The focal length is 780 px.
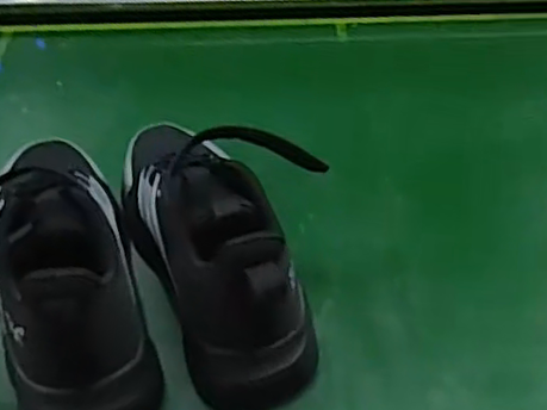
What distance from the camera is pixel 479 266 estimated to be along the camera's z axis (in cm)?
56.0

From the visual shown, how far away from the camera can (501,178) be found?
63.8 cm

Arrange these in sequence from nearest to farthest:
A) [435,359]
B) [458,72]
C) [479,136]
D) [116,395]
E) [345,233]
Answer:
[116,395] → [435,359] → [345,233] → [479,136] → [458,72]

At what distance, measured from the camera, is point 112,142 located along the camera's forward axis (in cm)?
67.1

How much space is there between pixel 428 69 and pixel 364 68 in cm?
6.3

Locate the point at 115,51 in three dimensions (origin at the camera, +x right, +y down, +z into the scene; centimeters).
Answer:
(-15.0, -14.6, 77.0)

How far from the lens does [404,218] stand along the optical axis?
23.20 inches

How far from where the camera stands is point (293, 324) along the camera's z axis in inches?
17.85

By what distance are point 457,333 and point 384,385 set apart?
71 millimetres

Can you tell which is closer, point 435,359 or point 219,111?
point 435,359

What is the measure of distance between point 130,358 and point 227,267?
84 mm

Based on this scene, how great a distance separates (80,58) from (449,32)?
0.366 m

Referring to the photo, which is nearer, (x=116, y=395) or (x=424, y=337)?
(x=116, y=395)

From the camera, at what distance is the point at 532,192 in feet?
2.055

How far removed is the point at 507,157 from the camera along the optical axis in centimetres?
66.1

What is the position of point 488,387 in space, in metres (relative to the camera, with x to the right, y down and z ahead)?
(0.132, 0.113, 0.465)

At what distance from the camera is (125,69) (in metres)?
0.747

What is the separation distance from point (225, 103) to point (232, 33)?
0.114 m

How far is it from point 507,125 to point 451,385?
1.009 feet

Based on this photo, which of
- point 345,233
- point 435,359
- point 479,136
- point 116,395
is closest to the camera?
point 116,395

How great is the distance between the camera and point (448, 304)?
20.85 inches

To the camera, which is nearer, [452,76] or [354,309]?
[354,309]

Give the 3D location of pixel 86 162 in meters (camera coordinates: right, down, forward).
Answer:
(-0.132, -0.030, 0.576)
